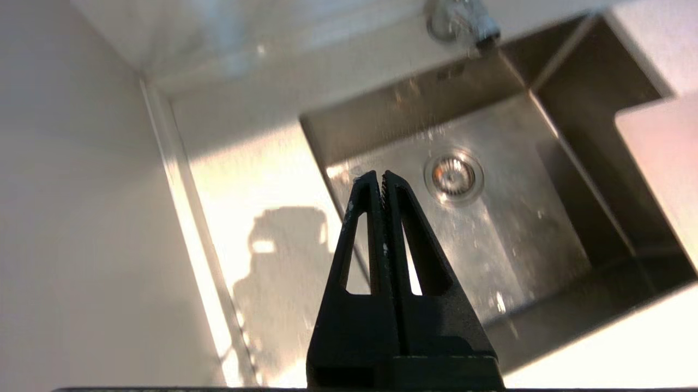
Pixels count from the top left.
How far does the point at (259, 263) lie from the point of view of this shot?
0.401 m
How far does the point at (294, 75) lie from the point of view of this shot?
0.482 m
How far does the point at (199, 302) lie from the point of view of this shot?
0.323 m
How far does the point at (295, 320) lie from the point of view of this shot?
0.385 m
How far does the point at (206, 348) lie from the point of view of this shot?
0.317 m
